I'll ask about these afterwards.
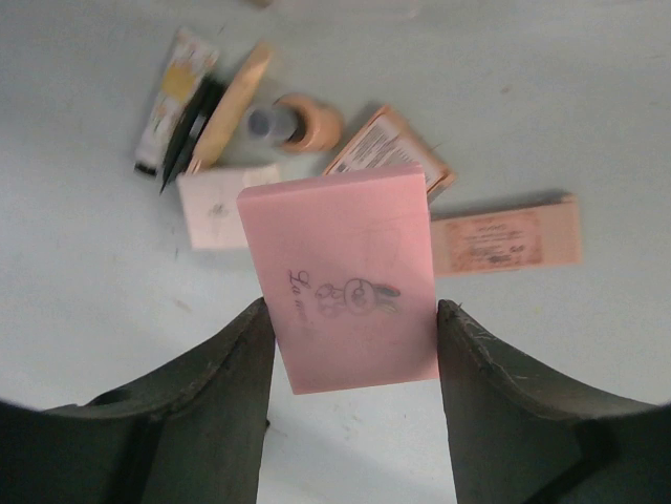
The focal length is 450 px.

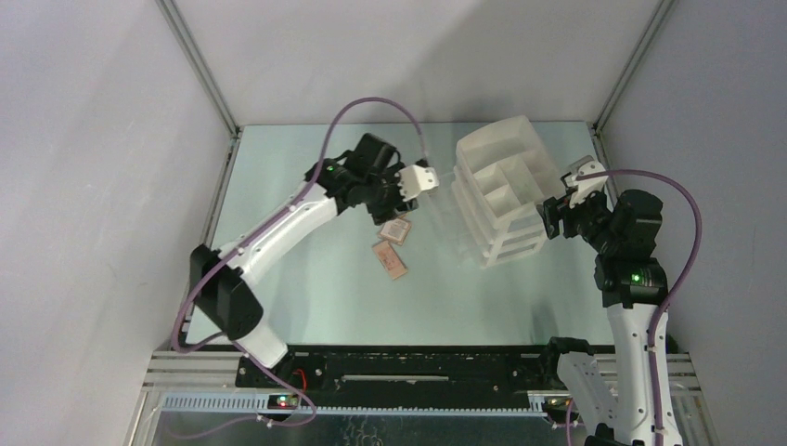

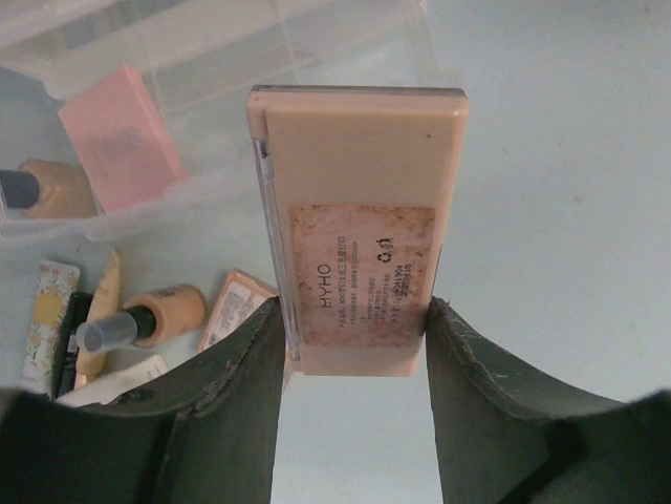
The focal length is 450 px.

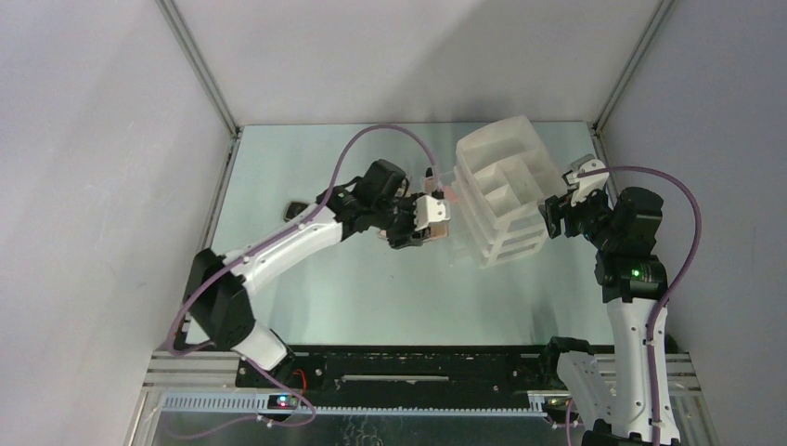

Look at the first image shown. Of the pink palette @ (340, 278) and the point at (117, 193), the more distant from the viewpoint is the point at (117, 193).
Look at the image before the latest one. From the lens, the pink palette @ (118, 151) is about 257 mm away.
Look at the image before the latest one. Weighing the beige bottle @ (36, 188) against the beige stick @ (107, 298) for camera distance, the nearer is the beige bottle.
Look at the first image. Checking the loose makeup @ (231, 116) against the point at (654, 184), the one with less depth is the point at (654, 184).
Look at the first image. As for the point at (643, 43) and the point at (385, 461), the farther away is the point at (385, 461).
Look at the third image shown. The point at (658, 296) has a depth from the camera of 269 mm.
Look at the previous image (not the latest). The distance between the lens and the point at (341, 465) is 328 mm.
